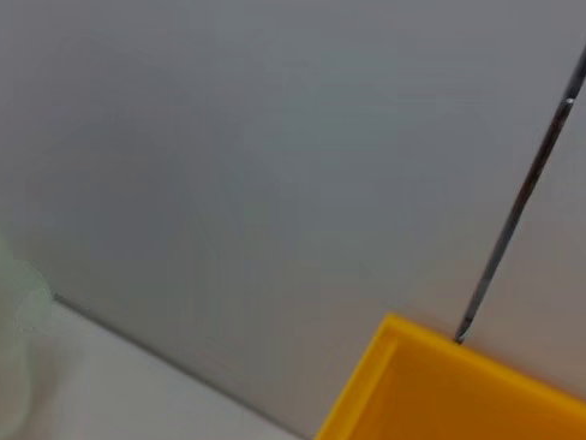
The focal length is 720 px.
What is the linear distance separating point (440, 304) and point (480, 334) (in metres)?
0.021

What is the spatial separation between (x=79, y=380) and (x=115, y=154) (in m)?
0.133

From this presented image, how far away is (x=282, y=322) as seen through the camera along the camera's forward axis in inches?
14.14

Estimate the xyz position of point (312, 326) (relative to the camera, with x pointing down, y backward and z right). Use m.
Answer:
(0.051, -0.349, 0.010)

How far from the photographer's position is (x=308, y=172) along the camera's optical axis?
0.304 meters

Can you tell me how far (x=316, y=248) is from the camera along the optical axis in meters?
0.323

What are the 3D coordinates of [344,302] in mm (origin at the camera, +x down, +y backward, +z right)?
(38, -331, 23)

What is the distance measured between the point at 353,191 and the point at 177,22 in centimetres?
9.8

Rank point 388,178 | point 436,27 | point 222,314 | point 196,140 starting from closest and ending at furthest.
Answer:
point 436,27, point 388,178, point 196,140, point 222,314

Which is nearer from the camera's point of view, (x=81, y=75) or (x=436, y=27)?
(x=436, y=27)

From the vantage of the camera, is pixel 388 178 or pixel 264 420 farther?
pixel 264 420

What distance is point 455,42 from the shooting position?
0.245 metres

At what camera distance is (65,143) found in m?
0.371

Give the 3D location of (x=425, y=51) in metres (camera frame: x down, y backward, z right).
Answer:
(-0.058, -0.252, 0.046)

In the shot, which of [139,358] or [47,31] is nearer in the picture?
[47,31]

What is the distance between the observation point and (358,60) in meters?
0.267

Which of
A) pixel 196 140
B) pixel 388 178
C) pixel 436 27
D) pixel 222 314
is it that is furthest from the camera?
pixel 222 314

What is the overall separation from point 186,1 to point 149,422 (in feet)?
0.724

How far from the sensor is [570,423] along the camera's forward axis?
29.1 centimetres

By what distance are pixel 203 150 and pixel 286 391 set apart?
0.139 meters

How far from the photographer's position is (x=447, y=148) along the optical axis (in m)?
0.266

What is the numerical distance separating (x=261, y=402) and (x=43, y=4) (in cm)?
22.6

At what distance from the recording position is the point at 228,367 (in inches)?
15.71
